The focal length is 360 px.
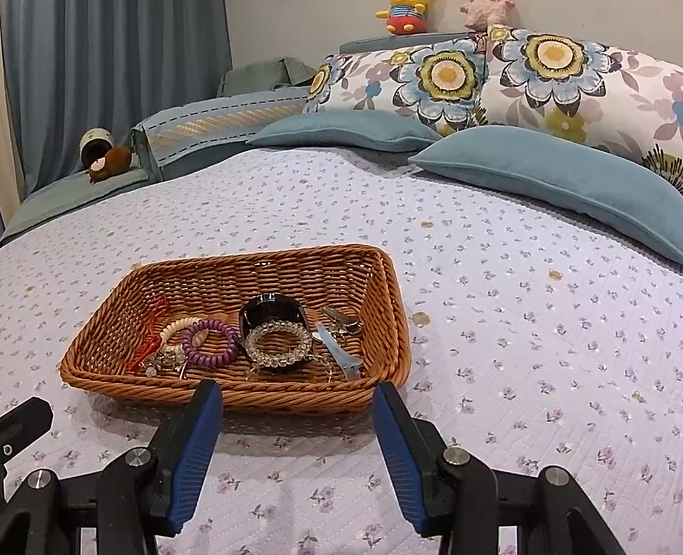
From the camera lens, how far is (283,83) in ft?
5.390

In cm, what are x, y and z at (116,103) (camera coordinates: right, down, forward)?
(-139.0, -115.3, 173.7)

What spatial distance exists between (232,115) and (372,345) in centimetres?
115.5

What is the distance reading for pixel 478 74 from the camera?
82.5 cm

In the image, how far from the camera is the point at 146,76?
1.782m

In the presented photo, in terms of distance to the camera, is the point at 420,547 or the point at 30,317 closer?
the point at 420,547

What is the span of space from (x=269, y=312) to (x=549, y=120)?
768 millimetres

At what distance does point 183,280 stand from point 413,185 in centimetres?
50.7

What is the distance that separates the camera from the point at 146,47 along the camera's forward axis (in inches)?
66.41

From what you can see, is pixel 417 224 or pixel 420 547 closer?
pixel 420 547

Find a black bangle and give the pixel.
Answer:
[272, 309]

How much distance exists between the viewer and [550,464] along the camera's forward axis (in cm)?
19.3

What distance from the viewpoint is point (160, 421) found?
251 mm

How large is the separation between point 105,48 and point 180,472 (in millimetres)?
2521

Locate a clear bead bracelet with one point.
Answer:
(278,344)

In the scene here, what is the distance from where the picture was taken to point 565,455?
195mm

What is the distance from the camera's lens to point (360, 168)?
820 millimetres

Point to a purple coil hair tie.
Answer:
[209, 342]

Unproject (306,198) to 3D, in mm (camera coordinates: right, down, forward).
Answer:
(-71, -166, 726)

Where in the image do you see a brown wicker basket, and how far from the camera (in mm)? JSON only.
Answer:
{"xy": [109, 317], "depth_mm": 298}

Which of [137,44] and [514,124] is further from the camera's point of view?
[137,44]

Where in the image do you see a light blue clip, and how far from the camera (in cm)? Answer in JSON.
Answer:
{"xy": [337, 355], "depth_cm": 28.4}
